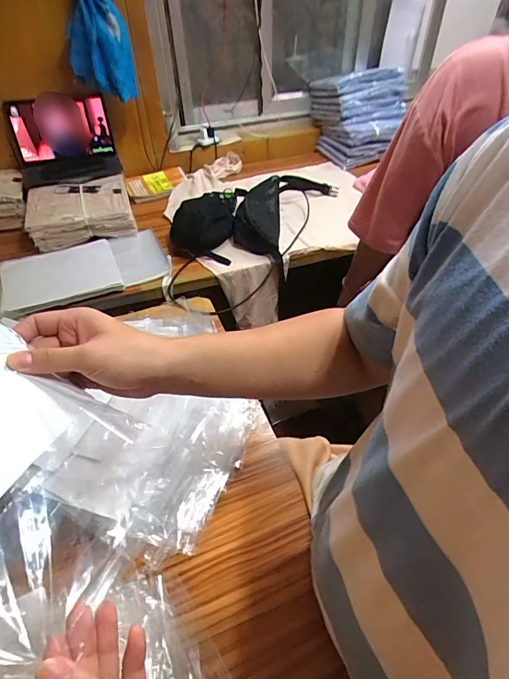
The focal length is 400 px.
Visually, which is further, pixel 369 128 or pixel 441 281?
pixel 369 128

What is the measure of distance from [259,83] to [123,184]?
0.604 meters

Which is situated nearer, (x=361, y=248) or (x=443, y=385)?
(x=443, y=385)

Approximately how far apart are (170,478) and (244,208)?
0.748m

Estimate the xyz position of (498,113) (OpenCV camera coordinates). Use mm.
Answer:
(341, -316, 552)

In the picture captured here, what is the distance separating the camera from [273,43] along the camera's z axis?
4.110 feet

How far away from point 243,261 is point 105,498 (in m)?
0.639

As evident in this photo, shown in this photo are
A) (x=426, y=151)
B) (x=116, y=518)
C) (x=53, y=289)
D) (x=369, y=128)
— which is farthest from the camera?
(x=369, y=128)

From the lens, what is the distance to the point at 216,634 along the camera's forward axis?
450 mm

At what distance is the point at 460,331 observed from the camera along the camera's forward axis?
236mm

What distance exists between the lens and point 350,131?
127.5 cm

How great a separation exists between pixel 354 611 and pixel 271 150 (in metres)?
1.405

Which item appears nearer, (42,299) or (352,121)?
(42,299)

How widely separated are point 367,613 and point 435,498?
0.478 feet

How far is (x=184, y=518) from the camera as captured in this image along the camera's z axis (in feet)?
1.669

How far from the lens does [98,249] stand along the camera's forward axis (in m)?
1.021

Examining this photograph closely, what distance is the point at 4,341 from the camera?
334 mm

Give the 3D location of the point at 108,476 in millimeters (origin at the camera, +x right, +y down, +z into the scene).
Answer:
(-194, 183, 527)

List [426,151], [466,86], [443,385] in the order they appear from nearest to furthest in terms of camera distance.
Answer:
[443,385] < [466,86] < [426,151]

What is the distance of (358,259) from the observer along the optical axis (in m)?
0.899

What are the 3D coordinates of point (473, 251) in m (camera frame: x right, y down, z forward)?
(0.134, -0.054, 0.242)

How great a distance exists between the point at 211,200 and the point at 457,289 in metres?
0.950

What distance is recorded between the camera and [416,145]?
61.4cm
